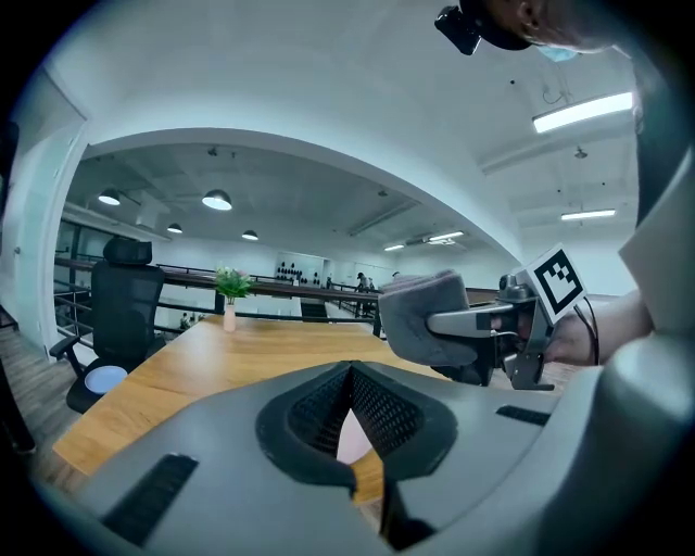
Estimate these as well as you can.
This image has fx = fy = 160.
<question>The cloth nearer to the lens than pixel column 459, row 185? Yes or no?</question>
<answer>Yes.</answer>
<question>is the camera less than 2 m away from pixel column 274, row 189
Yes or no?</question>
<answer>No.</answer>
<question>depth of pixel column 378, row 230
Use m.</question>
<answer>~5.12 m.</answer>
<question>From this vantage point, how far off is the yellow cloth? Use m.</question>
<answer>No yellow cloth in this image.</answer>
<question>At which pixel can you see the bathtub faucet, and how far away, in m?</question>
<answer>Not in view.</answer>
